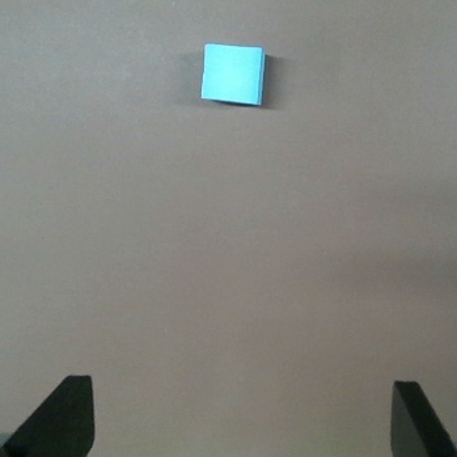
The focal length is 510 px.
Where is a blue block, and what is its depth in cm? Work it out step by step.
Position in the image: (235, 75)
Endpoints: (201, 72), (264, 77)
Size in the image = sqrt((264 - 201)^2 + (77 - 72)^2) = 63 px
True size ≈ 6.7 cm
Distance from the camera = focal length * true size / size in the image = 510 * 6.7 / 63 = 54.2 cm
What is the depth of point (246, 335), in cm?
66.2
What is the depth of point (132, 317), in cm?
66.3
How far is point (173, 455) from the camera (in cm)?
70.0
